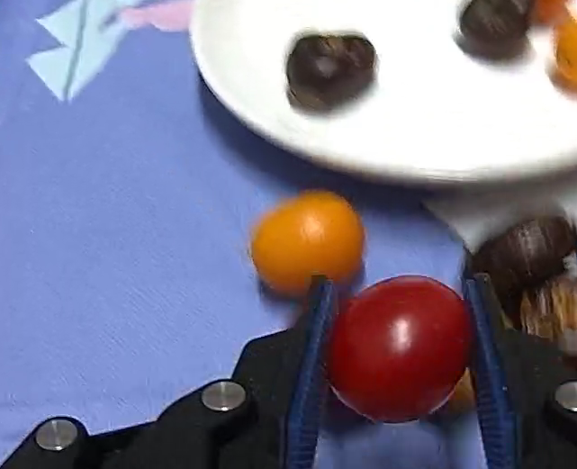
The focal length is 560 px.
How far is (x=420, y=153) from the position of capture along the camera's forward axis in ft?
0.739

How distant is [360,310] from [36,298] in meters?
0.175

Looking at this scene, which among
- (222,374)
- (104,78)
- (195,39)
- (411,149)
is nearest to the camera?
(222,374)

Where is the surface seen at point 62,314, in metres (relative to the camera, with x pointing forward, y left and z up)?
(0.219, 0.096, -0.036)

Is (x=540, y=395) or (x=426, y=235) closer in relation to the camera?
(x=540, y=395)

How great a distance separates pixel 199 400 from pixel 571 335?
12.4cm

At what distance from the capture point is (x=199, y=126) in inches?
10.51

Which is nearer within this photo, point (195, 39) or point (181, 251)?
point (181, 251)

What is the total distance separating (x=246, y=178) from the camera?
0.242 metres

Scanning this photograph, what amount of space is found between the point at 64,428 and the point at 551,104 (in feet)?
0.762

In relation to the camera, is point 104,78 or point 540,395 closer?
point 540,395

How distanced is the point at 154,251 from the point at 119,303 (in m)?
0.027

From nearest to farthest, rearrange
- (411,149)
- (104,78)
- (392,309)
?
(392,309), (411,149), (104,78)

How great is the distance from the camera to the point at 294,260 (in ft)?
0.607

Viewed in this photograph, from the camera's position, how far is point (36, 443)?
0.245ft

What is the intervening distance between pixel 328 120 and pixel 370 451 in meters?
0.143

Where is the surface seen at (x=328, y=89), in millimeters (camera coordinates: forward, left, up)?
(238, -17, 64)

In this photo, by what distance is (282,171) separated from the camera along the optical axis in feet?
0.789

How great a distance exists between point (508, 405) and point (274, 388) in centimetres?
3.7

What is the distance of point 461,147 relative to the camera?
0.731ft

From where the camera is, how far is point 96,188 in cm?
25.7

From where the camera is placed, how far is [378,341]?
10.0 cm

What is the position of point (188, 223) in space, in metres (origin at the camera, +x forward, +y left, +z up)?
(0.234, 0.043, 0.004)
